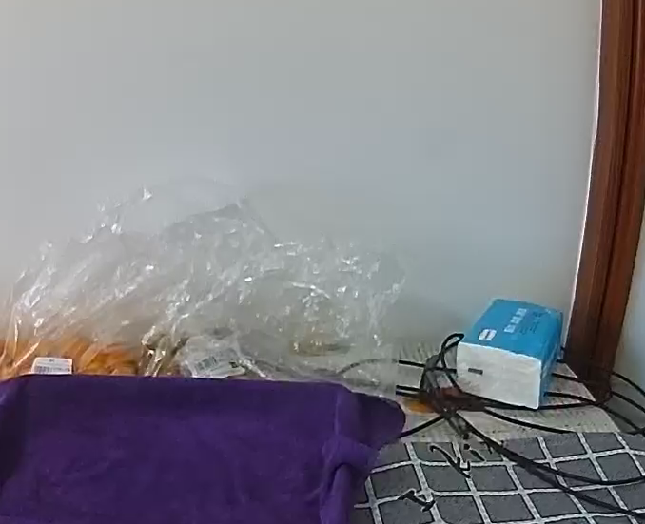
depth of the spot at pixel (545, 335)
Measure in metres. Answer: 0.58 m
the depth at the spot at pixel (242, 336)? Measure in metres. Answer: 0.58 m
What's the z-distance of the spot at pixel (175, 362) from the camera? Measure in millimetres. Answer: 555 mm
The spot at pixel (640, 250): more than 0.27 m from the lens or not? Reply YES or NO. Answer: YES
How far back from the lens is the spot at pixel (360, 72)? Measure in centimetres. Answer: 62 cm
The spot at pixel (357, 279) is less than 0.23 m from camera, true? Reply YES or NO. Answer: NO
